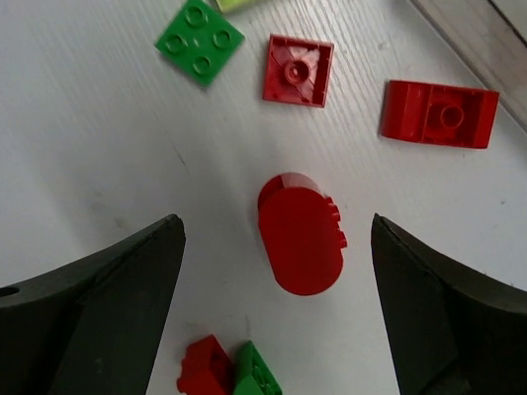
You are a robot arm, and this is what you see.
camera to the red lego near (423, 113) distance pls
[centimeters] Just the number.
20.4

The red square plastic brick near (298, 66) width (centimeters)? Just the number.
3.1

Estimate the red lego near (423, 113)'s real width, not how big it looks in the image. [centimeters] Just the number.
3.1

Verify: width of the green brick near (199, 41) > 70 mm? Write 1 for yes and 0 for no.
0

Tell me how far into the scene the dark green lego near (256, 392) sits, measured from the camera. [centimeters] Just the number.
22.6

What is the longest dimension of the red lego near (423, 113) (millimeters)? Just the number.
60

